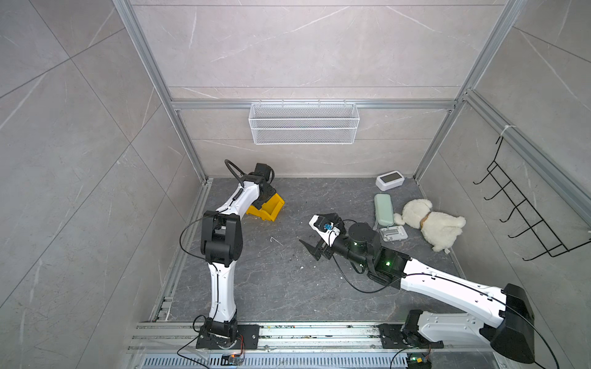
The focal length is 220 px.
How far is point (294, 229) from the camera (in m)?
1.027
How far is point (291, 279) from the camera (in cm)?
87.9
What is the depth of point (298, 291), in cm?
84.9
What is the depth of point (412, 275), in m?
0.500
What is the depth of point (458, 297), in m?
0.449
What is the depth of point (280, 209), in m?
1.066
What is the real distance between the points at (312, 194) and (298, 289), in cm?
48.4
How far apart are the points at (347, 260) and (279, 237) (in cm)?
31.0
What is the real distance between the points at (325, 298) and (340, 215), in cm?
39.5
